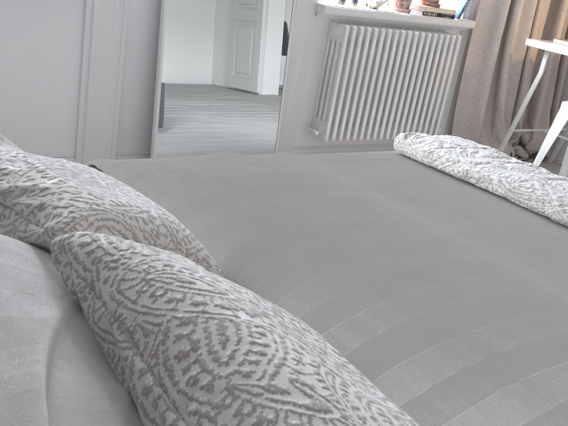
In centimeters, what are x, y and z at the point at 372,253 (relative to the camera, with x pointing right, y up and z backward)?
(15, -7, -114)

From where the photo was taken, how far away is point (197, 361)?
0.58 meters

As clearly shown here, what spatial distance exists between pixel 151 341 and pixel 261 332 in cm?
10

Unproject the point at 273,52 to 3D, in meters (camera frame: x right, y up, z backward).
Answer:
(-0.05, 0.75, -3.20)

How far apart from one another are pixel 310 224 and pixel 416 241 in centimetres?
19

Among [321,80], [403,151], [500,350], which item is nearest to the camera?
[500,350]

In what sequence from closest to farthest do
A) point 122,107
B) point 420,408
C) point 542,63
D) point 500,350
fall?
1. point 420,408
2. point 500,350
3. point 122,107
4. point 542,63

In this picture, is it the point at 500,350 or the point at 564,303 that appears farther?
the point at 564,303

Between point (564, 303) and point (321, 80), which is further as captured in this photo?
point (321, 80)

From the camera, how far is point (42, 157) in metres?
1.08

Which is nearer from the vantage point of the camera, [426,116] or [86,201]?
[86,201]

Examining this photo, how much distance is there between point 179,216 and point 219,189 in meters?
0.12

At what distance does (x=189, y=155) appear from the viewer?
3133mm

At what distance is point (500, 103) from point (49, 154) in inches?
103

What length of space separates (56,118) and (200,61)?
0.67m

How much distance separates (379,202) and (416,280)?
1.23 ft

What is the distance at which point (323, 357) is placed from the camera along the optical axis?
688mm

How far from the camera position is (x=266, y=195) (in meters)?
1.35

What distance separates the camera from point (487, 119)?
4209 millimetres

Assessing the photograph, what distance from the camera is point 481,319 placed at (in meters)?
1.00

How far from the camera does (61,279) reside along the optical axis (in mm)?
782

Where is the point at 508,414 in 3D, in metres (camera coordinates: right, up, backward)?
(0.27, -0.24, -0.83)

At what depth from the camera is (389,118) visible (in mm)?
3751
